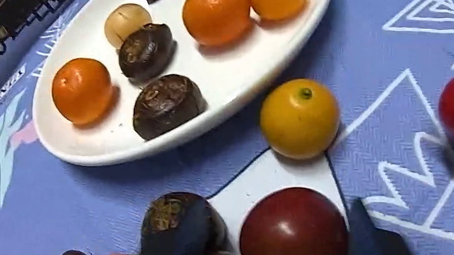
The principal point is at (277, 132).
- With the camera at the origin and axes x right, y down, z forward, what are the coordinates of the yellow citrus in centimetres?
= [1.0, -0.3, 12.9]
